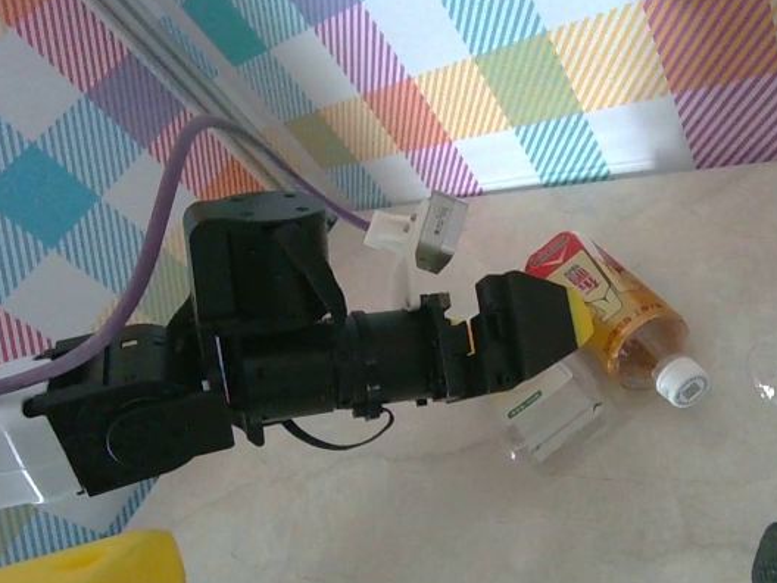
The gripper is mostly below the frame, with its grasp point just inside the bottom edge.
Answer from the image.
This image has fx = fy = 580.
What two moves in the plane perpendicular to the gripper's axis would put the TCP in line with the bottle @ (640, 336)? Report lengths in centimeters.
Go 12.0 cm right and 9.9 cm down.

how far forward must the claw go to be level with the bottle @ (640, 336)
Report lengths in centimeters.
That'd be 28.5 cm.

